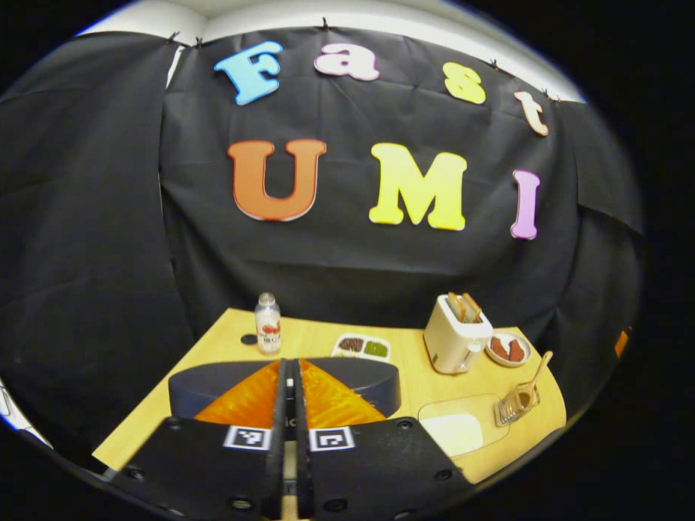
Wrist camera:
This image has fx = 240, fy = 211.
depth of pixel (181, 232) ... 71 centimetres
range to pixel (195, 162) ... 63 centimetres
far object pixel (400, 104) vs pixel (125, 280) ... Pixel (400, 104)
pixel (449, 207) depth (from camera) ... 76 centimetres
